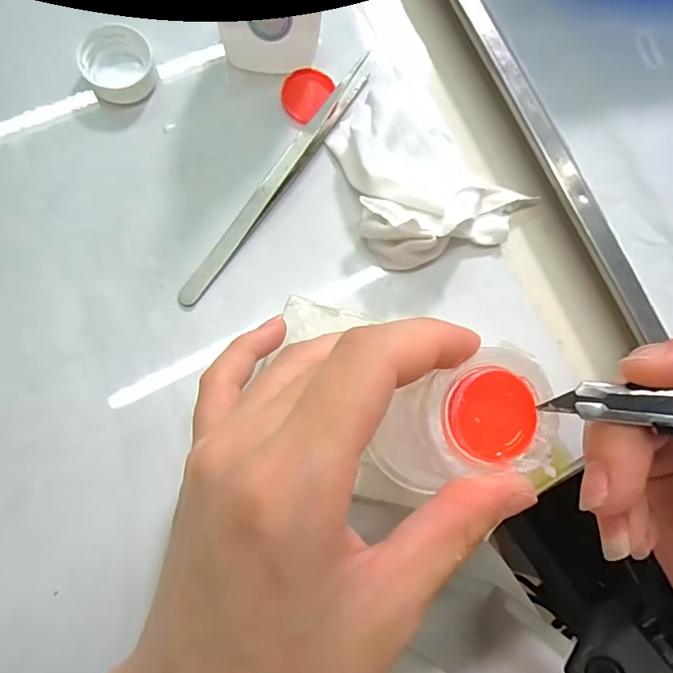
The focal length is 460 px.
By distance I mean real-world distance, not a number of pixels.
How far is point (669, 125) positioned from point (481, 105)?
0.317 ft

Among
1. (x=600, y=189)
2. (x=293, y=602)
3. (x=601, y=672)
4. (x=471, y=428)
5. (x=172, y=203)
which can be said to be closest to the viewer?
(x=293, y=602)

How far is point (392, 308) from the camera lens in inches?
8.03

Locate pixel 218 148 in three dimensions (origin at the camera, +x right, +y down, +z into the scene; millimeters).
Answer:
(-53, -84, 207)

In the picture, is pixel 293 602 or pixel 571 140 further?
pixel 571 140

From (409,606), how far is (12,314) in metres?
0.179

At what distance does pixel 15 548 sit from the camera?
17.0cm

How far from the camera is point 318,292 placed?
20.0 centimetres

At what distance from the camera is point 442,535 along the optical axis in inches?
4.58

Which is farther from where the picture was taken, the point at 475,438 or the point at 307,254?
the point at 307,254

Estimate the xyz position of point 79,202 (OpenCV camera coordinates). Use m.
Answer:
(-0.108, -0.056, 0.194)

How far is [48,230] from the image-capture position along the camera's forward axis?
0.624 ft

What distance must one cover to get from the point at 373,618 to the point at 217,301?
13.3 centimetres

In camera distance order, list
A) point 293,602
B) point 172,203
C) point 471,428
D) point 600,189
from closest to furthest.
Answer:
point 293,602, point 471,428, point 172,203, point 600,189

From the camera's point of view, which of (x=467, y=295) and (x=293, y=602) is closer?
(x=293, y=602)

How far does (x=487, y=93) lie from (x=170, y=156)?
15.4 cm

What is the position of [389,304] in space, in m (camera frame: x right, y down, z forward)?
(0.024, -0.014, 0.204)

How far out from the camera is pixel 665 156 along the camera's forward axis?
228 mm

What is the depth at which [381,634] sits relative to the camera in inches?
4.13

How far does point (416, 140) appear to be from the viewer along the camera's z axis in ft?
0.700

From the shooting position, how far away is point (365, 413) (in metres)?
0.100

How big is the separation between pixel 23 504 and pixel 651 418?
0.689 feet

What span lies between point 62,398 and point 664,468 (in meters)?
0.216
